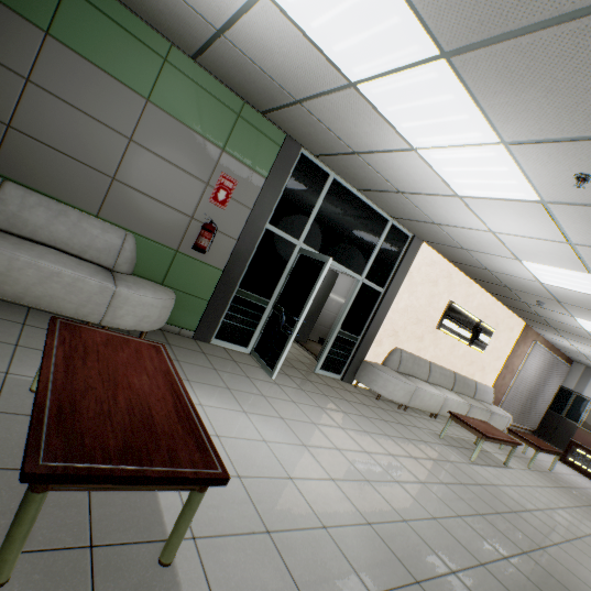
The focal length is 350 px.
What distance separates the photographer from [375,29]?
2.49 meters

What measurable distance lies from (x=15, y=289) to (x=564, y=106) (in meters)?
4.65

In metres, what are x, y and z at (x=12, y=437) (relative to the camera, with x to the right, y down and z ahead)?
(-1.59, 0.80, 2.01)

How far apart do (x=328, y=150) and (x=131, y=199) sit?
2.67 metres

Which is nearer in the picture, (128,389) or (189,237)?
(128,389)

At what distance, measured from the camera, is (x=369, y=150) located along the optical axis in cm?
435

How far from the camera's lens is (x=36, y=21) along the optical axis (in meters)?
3.64

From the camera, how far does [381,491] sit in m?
3.33

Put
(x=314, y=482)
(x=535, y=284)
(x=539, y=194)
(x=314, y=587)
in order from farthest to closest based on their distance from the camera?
1. (x=535, y=284)
2. (x=539, y=194)
3. (x=314, y=482)
4. (x=314, y=587)

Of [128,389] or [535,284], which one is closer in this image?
[128,389]

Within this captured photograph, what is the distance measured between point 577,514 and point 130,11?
9455 mm

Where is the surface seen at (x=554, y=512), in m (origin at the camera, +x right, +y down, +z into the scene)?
(3.96, 3.32, 5.14)

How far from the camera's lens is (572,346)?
10.3m

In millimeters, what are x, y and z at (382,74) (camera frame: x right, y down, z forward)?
(718, -1808, 2925)

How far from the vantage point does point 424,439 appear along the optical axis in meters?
5.75

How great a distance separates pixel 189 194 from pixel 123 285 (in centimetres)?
158

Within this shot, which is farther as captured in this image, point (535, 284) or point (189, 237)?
point (535, 284)

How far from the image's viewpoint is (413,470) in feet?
13.8

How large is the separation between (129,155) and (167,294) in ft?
5.57

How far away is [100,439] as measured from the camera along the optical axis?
1494mm

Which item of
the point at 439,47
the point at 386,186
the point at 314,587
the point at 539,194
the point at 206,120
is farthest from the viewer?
the point at 386,186

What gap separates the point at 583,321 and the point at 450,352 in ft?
9.27

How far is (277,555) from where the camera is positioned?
2011 millimetres
